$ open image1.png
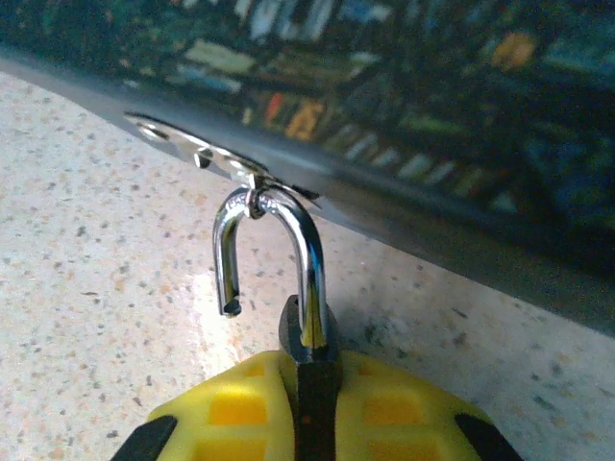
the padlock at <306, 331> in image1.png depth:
75mm.
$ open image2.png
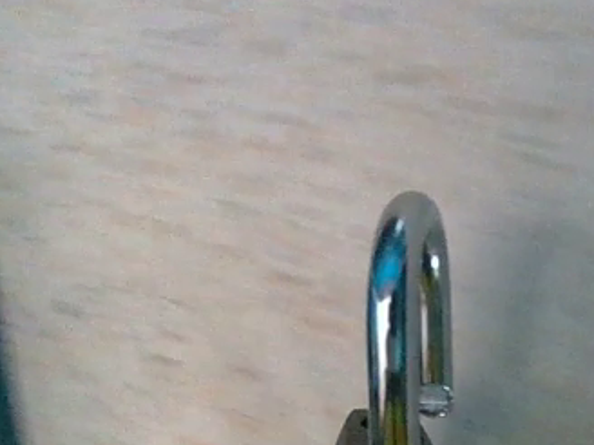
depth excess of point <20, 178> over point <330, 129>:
48mm.
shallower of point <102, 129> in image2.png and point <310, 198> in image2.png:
Point <310, 198> in image2.png.
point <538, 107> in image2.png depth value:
96mm.
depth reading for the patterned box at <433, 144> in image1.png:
45mm.
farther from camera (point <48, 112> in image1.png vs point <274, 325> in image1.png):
Point <48, 112> in image1.png.
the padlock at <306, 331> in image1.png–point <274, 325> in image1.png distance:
38mm.
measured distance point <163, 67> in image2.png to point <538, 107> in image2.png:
73mm.
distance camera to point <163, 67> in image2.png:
139mm.
